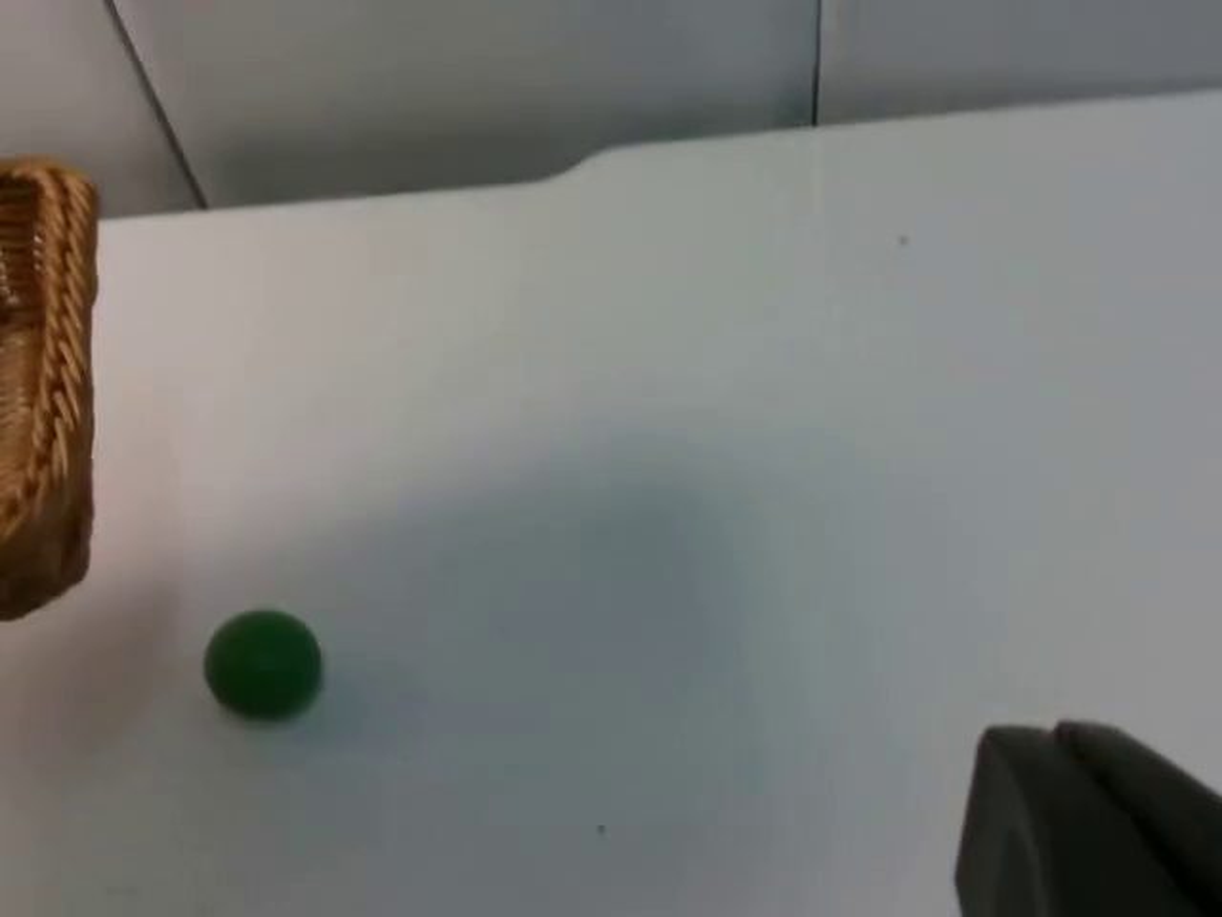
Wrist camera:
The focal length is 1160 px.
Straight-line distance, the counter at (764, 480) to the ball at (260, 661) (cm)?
23.1 cm
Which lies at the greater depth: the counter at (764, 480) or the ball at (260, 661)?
The counter
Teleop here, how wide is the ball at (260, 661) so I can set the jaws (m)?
0.044 m
